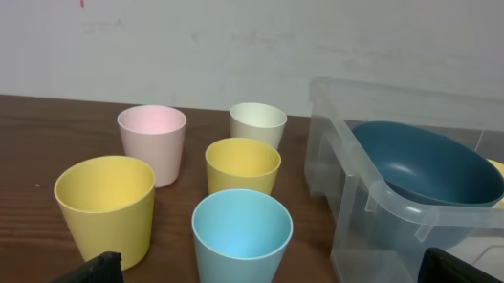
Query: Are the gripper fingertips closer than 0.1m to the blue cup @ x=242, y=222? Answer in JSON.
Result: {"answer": false}
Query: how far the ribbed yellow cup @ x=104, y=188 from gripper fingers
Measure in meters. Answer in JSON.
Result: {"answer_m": 0.249}
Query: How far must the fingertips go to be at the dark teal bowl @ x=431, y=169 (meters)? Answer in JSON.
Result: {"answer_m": 0.375}
